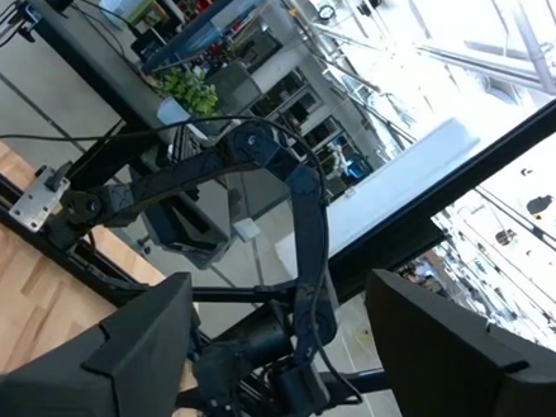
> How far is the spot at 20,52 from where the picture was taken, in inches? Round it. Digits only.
110
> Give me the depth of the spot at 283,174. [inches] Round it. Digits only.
21
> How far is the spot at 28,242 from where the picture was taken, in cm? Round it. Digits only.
61
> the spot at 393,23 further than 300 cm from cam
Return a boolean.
true
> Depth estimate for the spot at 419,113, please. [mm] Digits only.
5090
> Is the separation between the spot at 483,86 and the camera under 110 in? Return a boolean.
false
